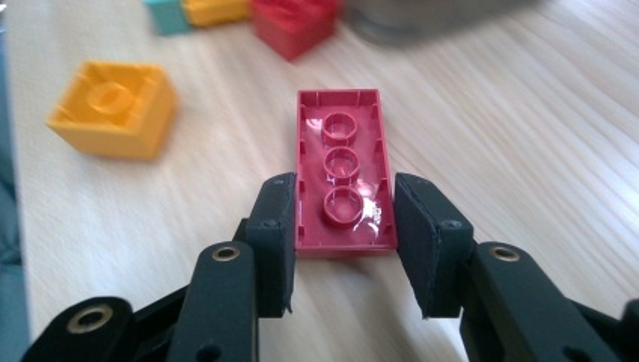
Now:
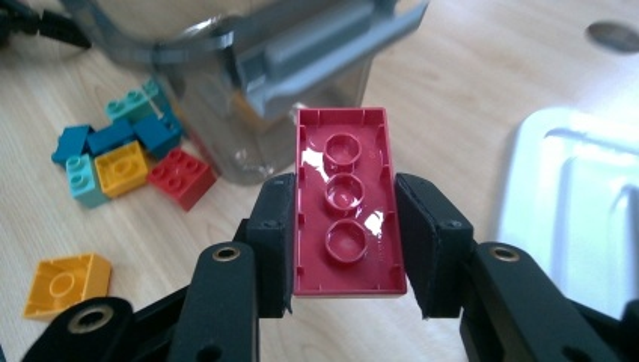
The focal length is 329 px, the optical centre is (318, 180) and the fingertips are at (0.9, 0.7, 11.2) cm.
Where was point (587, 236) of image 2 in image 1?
out of view
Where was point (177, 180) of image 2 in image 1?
[293, 7]
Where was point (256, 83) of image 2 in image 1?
out of view
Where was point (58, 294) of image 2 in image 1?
[100, 108]
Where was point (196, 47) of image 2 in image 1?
out of view
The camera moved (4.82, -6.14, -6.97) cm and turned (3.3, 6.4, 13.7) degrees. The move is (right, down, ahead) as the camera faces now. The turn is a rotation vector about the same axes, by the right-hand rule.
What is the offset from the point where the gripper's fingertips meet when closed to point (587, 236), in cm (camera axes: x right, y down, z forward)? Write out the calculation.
Match in image 1: out of view, so can't triangulate
Depth: about 19.8 cm
Right of the camera: about 16.4 cm
Down from the camera: about 3.4 cm
From the fingertips = (right, down, depth) - fingertips = (16.4, 3.4, 19.8) - (0.9, 0.7, 11.2) = (15.5, 2.7, 8.6) cm
Between the fingers? no
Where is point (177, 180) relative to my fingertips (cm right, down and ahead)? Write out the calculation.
Match in image 1: (293, 7)
Lens distortion: small
With the camera's turn undone = (293, 7) rotated by (-3.3, -6.4, -13.7) degrees = (219, 42)
Parallax in y = 42 - 180 = -138 px
Pixels from centre = 42 - 180 = -138 px
Depth = (focal length * move down - pixels from centre * move ahead) / parallax = (329 * (-6.14) - (-138) * (-6.97)) / (-138) = (-2020.06 - 961.86) / (-138) = -2981.92 / (-138) = 21.6 cm
Right of the camera = (x - centre x) * depth / focal length = (177 - 318) * 21.6 / 329 = -9.3 cm
Down from the camera = (y - centre y) * depth / focal length = (180 - 180) * 21.6 / 329 = 0.0 cm
From the fingertips = (right, down, depth) - fingertips = (-9.3, 0.0, 21.6) - (0.9, 0.7, 11.2) = (-10.2, -0.7, 10.4) cm
Between the fingers? no
